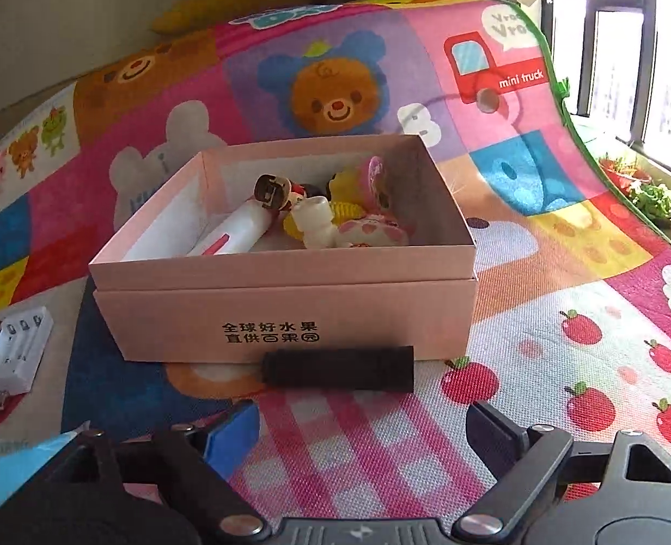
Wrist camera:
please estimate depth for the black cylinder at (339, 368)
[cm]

19.0 cm

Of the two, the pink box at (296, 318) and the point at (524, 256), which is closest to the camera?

The pink box at (296, 318)

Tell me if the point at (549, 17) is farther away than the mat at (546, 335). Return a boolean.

True

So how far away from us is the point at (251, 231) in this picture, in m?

0.286 m

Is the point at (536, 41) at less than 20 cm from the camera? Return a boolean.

False

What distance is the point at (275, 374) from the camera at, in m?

0.195 m

